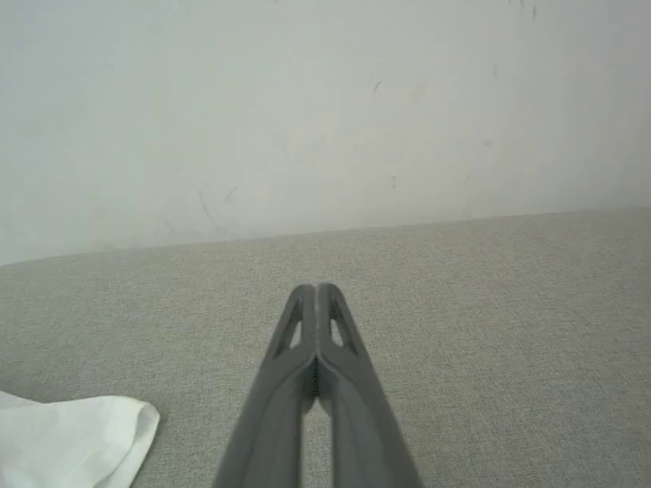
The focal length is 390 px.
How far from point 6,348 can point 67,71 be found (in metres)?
0.314

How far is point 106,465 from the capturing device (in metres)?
0.214

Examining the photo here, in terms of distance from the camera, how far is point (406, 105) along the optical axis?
495 mm

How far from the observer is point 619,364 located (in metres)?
0.248

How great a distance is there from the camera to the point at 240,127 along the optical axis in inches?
19.56

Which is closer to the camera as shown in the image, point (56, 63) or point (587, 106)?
point (56, 63)

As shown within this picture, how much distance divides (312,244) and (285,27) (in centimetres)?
24.6

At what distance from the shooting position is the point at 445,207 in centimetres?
58.9

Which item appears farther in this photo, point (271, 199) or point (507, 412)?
point (271, 199)

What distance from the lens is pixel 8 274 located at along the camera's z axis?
1.372ft

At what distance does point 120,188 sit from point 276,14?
1.008ft

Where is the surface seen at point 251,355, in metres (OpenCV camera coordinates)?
(-0.052, 0.078, 0.278)

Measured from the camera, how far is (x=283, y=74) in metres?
0.462

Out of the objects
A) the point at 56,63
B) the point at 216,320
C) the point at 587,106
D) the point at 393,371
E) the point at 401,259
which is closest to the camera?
the point at 393,371

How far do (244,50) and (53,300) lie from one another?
0.326 meters

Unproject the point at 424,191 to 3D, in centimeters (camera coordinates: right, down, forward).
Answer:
(14.3, -7.5, 57.1)

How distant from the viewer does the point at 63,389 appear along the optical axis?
269 mm

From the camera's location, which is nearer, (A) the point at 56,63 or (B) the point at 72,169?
(A) the point at 56,63

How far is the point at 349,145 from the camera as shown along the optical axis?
20.52 inches

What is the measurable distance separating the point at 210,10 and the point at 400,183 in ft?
1.045

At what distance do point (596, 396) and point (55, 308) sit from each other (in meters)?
0.422

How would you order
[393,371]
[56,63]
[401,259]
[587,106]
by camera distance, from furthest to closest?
[587,106] > [56,63] > [401,259] > [393,371]

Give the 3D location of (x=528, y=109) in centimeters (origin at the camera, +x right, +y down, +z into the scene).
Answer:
(26.7, -17.7, 51.0)
